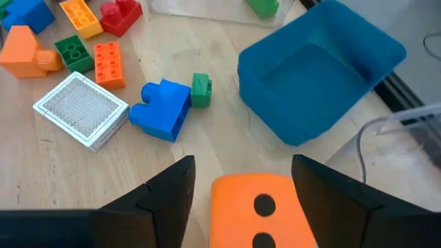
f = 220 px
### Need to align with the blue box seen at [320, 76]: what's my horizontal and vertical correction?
right 13.6 centimeters, up 0.7 centimeters

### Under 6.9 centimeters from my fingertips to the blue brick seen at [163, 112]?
no

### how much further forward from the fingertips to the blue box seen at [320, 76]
24.0 centimeters

